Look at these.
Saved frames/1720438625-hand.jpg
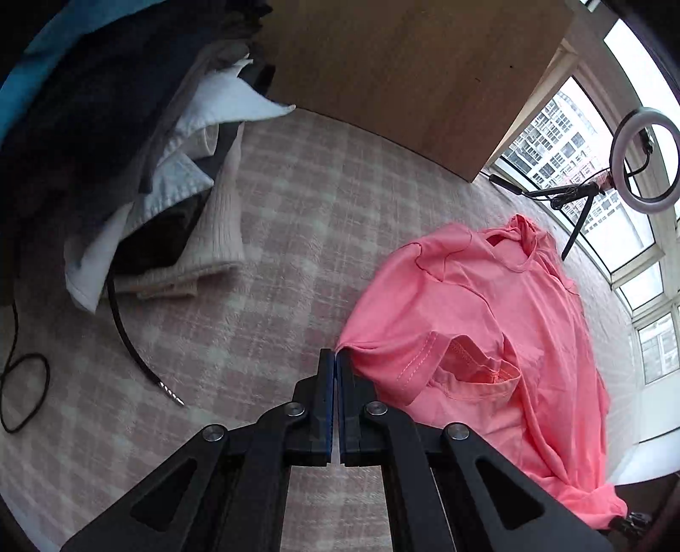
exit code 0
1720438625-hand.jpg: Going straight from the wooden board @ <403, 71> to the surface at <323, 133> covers 14 cm.
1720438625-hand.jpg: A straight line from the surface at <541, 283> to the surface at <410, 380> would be 26 cm long.
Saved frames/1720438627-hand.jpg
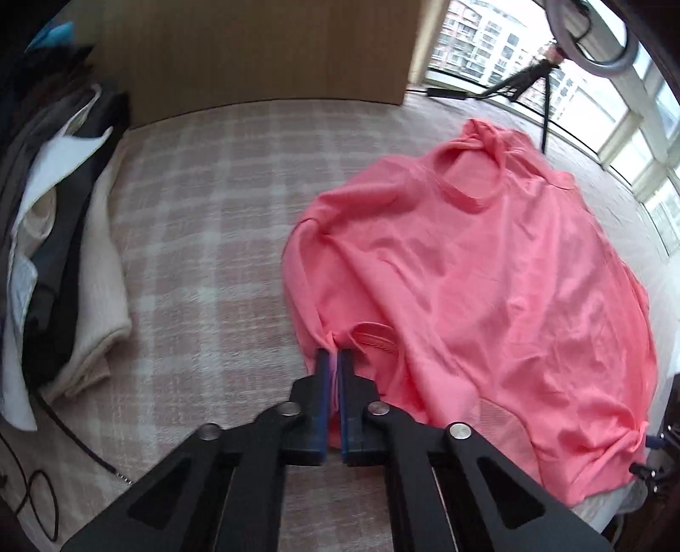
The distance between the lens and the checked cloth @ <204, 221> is 13 cm.
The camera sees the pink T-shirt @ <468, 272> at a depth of 14 cm.
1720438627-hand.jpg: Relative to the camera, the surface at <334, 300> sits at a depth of 12 cm.
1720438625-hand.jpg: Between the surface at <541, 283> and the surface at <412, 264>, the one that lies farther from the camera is the surface at <541, 283>.
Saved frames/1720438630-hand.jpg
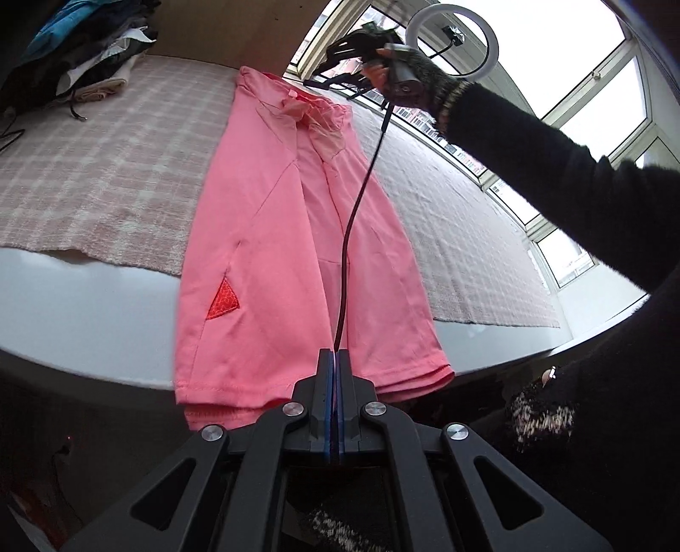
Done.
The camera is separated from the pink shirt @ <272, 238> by 21 cm.
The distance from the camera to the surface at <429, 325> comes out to 27 cm.
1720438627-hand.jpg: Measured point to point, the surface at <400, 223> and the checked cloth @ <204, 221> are 11 cm apart.
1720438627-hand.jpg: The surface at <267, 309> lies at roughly 11 cm from the camera.
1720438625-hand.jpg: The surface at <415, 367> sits 13 cm from the camera.
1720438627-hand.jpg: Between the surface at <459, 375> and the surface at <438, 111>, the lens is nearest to the surface at <459, 375>.
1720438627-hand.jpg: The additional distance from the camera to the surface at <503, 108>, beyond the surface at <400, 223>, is 17 cm.
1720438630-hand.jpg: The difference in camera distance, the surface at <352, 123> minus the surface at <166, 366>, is 38 cm.
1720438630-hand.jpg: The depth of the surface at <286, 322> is 18 cm.
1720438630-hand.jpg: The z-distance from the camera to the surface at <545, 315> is 71 cm.
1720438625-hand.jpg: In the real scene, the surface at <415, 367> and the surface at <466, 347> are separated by 4 cm, point to point.
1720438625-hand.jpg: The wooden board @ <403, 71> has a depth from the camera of 23 cm.
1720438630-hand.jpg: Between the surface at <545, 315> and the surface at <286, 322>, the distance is 96 cm.
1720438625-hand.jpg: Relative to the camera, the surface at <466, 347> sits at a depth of 14 cm.
